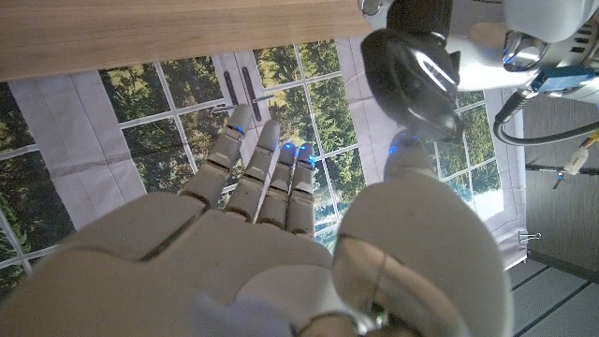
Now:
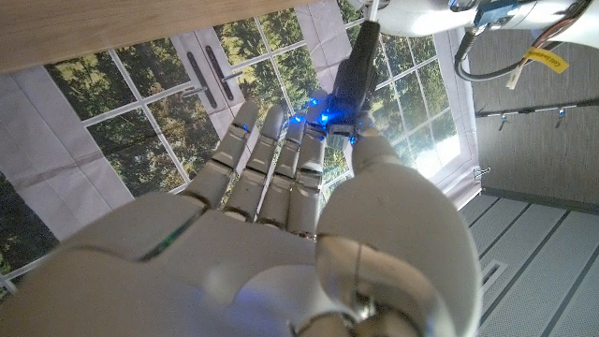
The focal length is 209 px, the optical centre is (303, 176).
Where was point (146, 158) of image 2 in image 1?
[169, 166]
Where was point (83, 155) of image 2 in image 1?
[114, 155]
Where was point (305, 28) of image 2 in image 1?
[343, 59]
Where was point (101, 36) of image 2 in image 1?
[150, 50]
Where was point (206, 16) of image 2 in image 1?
[247, 40]
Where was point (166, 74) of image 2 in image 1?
[201, 89]
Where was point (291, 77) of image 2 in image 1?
[322, 105]
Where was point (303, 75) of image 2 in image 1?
[335, 105]
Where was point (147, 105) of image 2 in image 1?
[179, 115]
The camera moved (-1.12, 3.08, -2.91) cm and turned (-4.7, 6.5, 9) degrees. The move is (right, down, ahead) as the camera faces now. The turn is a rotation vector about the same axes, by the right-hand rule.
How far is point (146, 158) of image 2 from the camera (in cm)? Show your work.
Match in image 1: (169, 166)
Lens distortion: small
Without the rotation = (169, 166) rotated by (4.7, -6.5, -9) degrees = (131, 172)
Shift in x = 131 − 146 = -15 px
Pixels from centre = 131 − 303 = -172 px
Depth = (focal length × move right − pixels from centre × move ahead) / shift = (209 × (-1.12) − (-172) × (-2.91)) / (-15) = (-234.08 − 500.52) / (-15) = -734.6 / (-15) = 49.0 cm
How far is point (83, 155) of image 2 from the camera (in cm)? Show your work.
Match in image 1: (114, 155)
Lens distortion: small
Without the rotation = (114, 155) rotated by (4.7, -6.5, -9) degrees = (62, 170)
Shift in x = 62 − 83 = -21 px
Pixels from centre = 62 − 303 = -241 px
Depth = (focal length × move right − pixels from centre × move ahead) / shift = (209 × (-1.12) − (-241) × (-2.91)) / (-21) = (-234.08 − 701.31) / (-21) = -935.39 / (-21) = 44.5 cm
